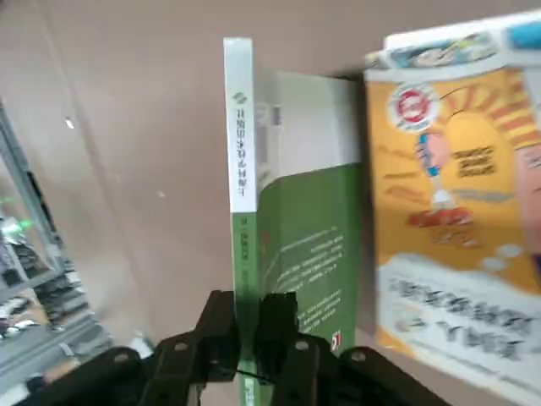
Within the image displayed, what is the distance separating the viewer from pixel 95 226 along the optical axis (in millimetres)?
916

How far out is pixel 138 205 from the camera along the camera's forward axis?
0.64m

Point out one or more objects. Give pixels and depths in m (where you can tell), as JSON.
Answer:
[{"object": "green book", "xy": [296, 245]}, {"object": "orange book", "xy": [448, 220], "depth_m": 0.209}]

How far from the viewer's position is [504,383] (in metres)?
0.22

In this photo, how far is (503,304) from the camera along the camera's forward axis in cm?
20.4

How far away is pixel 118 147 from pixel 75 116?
0.635 feet

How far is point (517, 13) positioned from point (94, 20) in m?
0.54

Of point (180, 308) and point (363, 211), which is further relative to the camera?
point (180, 308)

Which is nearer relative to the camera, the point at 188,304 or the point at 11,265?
the point at 188,304

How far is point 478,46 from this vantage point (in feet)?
0.54

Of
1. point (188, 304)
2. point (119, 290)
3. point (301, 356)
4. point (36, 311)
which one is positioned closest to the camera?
point (301, 356)

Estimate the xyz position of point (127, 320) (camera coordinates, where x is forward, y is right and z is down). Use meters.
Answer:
(1.085, -0.487, 0.383)

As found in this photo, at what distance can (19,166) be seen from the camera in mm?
1863

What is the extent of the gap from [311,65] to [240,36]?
0.09 metres

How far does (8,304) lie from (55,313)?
48.4cm

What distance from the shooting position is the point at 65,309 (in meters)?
4.06

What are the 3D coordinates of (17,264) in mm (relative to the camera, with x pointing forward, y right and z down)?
(3453, -2726, 616)

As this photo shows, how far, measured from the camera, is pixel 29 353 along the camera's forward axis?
12.376 ft
